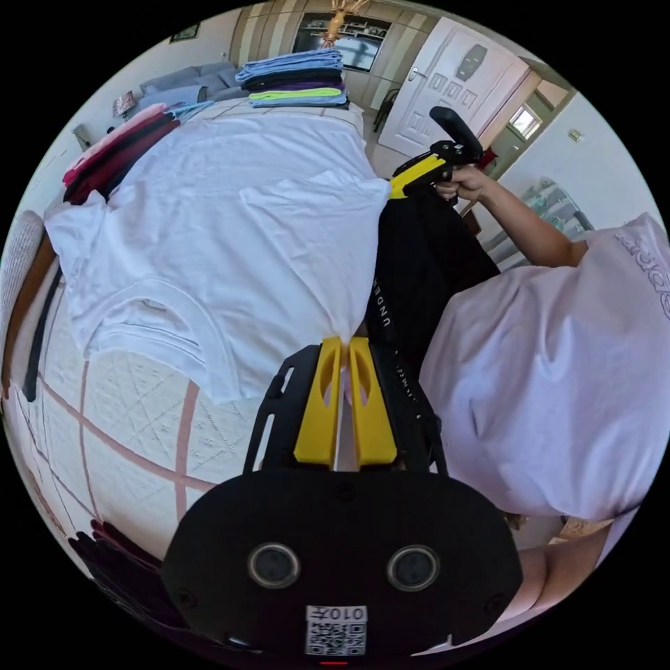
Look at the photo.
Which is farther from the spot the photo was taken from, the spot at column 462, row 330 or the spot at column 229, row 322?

the spot at column 462, row 330

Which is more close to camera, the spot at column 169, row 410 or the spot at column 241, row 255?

the spot at column 169, row 410

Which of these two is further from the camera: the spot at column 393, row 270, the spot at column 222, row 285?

the spot at column 393, row 270

